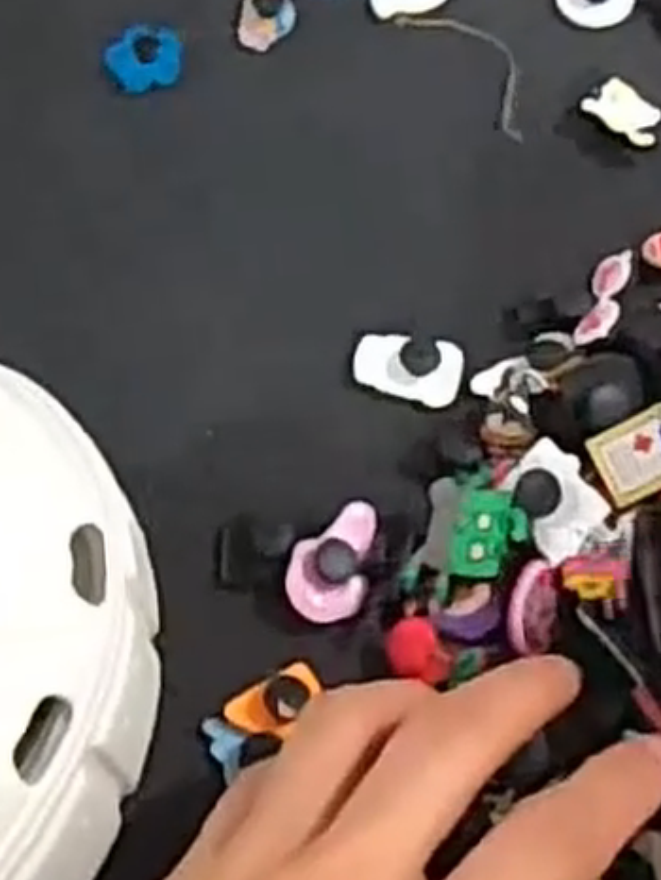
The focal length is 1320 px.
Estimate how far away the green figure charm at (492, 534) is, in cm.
33.7
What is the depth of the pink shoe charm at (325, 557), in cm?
35.2
